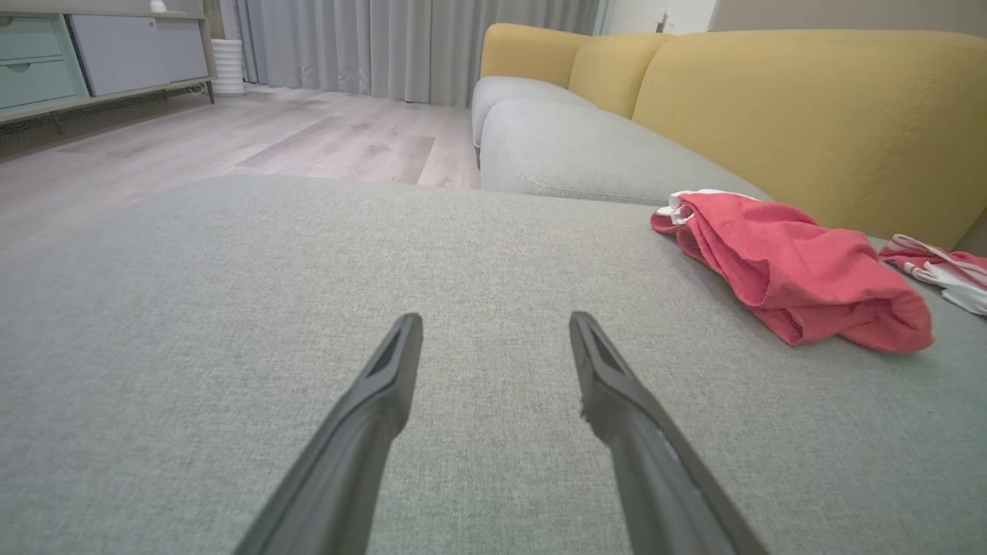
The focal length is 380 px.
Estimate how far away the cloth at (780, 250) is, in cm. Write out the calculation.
True size ≈ 17.8 cm
Edge pixels: (709, 189), (899, 352)
Apparent size = √((899 - 709)² + (352 - 189)²) = 250 px
Distance from the camera = focal length × true size / apparent size = 380 × 17.8 / 250 = 27.1 cm
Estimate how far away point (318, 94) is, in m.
3.174
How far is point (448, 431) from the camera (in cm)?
17.4
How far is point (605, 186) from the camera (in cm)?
65.7
